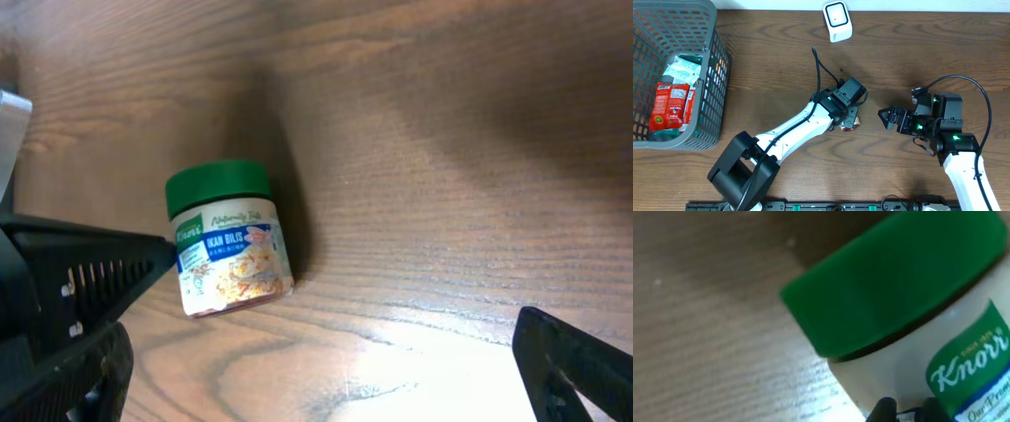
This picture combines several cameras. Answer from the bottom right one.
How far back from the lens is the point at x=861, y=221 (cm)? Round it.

Looks like 15 centimeters.

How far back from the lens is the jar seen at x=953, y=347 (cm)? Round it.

Looks like 9 centimeters.

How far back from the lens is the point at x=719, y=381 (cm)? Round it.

Looks like 17 centimeters.

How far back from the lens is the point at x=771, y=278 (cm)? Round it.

Looks like 16 centimeters.

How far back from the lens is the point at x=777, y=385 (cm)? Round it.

Looks like 17 centimeters.

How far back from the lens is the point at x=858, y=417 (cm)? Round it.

Looks like 17 centimeters.

